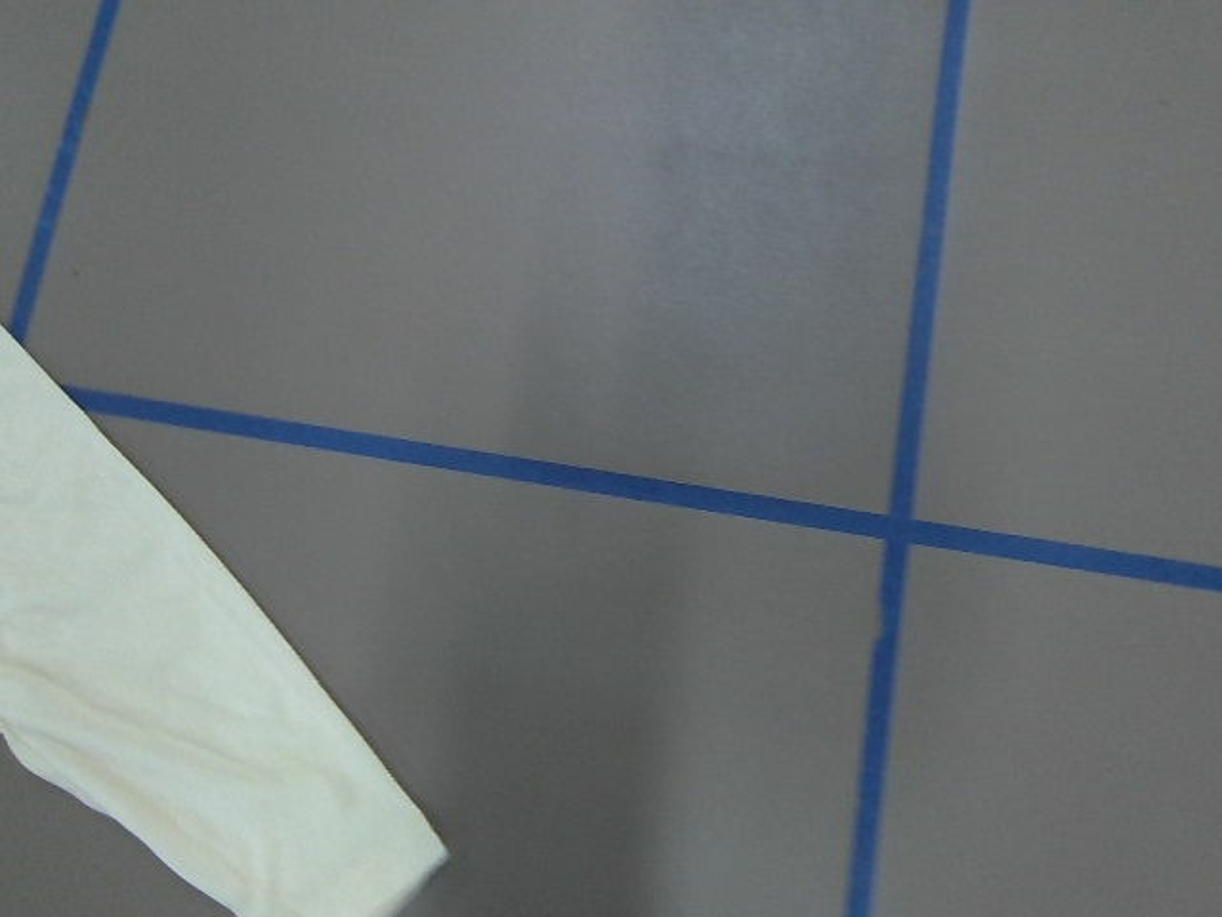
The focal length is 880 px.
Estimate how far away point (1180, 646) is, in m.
0.35
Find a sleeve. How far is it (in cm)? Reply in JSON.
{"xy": [155, 696], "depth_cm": 37.2}
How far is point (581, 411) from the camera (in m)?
0.38
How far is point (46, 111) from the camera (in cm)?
42.0
